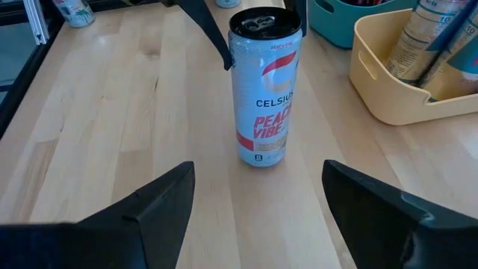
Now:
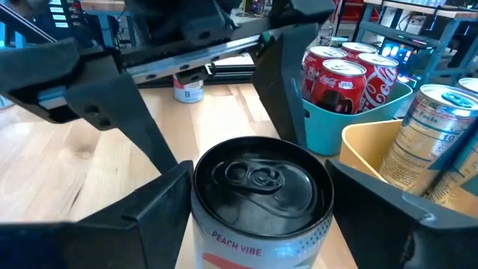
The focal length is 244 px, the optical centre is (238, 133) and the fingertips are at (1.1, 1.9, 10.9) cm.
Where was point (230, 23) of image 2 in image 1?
out of view
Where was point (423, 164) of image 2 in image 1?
[421, 46]
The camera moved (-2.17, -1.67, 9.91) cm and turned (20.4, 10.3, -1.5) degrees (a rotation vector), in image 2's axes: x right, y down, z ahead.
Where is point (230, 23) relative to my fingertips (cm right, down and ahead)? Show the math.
In image 1: out of view, so can't triangulate
Depth ~ 14.2 cm
Right of the camera = (x - centre x) * depth / focal length = (230 - 238) * 14.2 / 244 = -0.5 cm
Down from the camera = (y - centre y) * depth / focal length = (23 - 133) * 14.2 / 244 = -6.4 cm
Offset = (right, down, depth) - fingertips = (-0.5, -6.4, 14.2) - (1.1, 1.9, 10.9) = (-1.6, -8.3, 3.3) cm
Would closing now pinch that exact spot? no
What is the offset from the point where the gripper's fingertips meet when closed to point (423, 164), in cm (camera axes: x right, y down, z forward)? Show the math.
In image 1: (421, 46)
Lens distortion: small
Corrected for the turn = (421, 46) rotated by (-20.4, -10.3, 1.5) degrees = (354, 144)
Shift in x = 354 - 423 = -69 px
Pixels from centre = 354 - 238 = 116 px
Depth = (focal length * move right - pixels from centre * move ahead) / shift = (244 * (-2.17) - 116 * 9.91) / (-69) = (-529.48 - 1149.56) / (-69) = -1679.04 / (-69) = 24.3 cm
Right of the camera ~ 18.6 cm
Down from the camera ~ 3.1 cm
Offset = (right, down, depth) - fingertips = (18.6, 3.1, 24.3) - (1.1, 1.9, 10.9) = (17.5, 1.2, 13.4) cm
Would closing now pinch that exact spot? no
